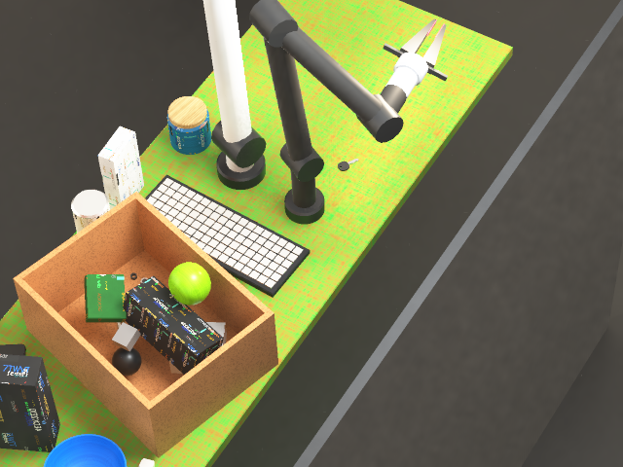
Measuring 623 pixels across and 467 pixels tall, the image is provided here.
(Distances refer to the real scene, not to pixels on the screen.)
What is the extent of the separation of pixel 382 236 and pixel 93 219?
130.3 centimetres

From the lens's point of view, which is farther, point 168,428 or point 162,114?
point 162,114

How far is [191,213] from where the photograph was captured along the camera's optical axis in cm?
375.5

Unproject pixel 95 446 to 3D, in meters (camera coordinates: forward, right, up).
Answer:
(3.418, -0.397, -0.392)

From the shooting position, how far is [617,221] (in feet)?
13.73

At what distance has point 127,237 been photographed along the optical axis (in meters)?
3.65

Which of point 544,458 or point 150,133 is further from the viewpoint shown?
point 150,133

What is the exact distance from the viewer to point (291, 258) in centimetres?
367.8

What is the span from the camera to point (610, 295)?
4.47 meters

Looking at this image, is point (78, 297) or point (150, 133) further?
point (150, 133)

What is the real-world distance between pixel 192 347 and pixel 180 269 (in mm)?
148

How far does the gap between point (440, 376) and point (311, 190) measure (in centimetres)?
52.4

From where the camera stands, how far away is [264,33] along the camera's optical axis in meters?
3.28

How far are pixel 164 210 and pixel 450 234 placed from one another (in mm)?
1224

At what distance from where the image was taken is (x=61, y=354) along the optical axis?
3.53m

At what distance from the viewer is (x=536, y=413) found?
4.28 m

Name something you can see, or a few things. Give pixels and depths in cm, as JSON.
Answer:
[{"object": "block", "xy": [126, 337], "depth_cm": 348.7}, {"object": "box", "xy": [169, 325], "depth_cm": 344.8}]

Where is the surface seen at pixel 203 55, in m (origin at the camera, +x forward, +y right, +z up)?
(5.202, -0.302, 0.498)
